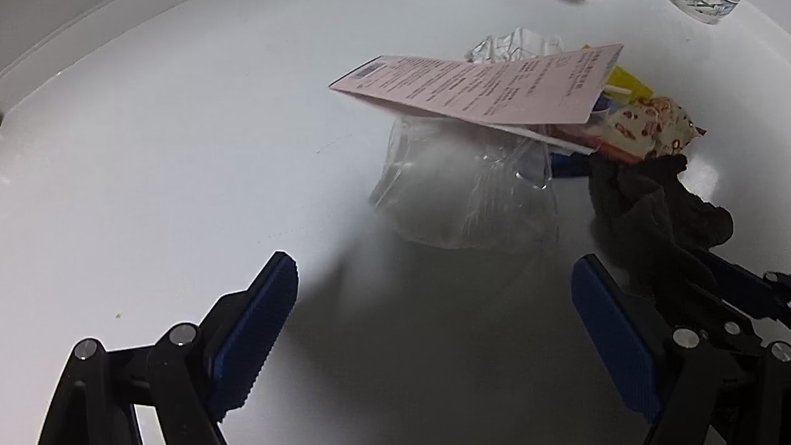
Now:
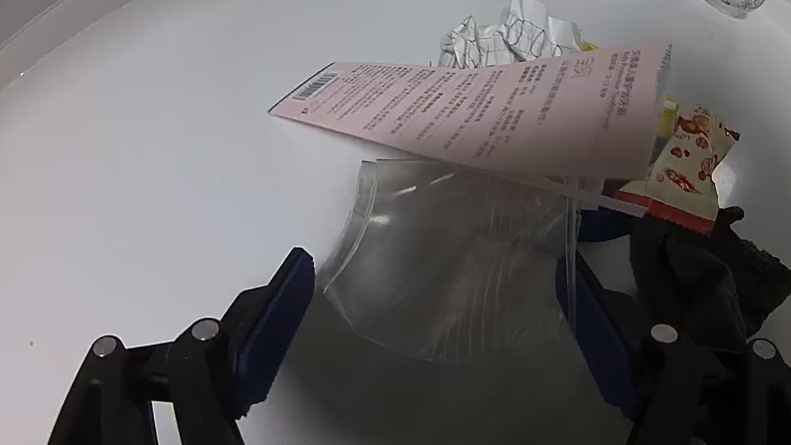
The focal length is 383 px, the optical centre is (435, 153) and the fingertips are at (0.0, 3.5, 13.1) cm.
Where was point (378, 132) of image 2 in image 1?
[417, 100]
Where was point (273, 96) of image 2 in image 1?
[329, 77]
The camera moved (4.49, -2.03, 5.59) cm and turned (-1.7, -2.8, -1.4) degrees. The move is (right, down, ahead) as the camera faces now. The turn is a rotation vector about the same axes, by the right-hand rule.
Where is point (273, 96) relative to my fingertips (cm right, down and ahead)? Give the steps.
Same point in image 1: (329, 77)
Lens distortion: too large to triangulate
Depth by eye ≈ 20.0 cm
Right of the camera ≈ -9.1 cm
Down from the camera ≈ -3.2 cm
Offset = (right, down, depth) − fingertips = (-9.1, -3.2, 20.0) − (0.0, 3.5, 13.1) = (-9.1, -6.7, 6.9) cm
If I closed now, would that point be between the fingertips? no
